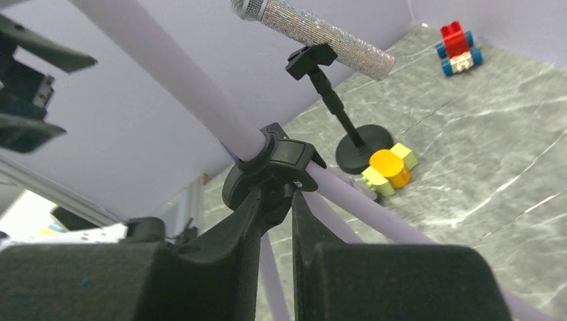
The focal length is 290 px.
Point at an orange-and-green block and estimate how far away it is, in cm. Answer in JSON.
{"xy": [386, 175], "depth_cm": 43.5}
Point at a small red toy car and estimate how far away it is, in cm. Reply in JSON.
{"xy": [455, 49], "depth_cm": 50.9}
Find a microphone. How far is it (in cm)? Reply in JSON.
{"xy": [288, 19], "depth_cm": 36.2}
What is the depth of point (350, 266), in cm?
3.3
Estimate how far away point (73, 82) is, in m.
0.644
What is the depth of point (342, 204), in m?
0.168
